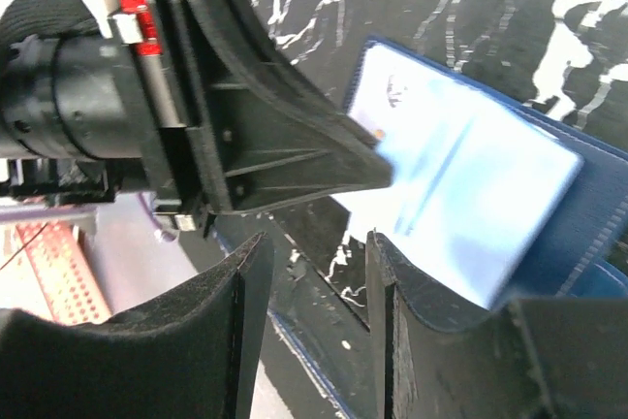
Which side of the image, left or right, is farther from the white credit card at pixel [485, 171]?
left
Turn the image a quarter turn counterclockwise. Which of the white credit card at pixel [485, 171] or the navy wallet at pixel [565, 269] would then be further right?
the navy wallet
